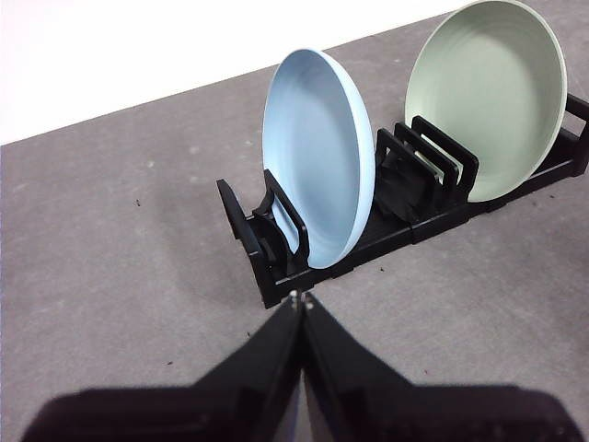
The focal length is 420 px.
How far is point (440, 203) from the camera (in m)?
0.43
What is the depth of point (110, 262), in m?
0.47
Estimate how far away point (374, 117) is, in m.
0.62
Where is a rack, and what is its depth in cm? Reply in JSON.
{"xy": [428, 203], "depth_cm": 42.9}
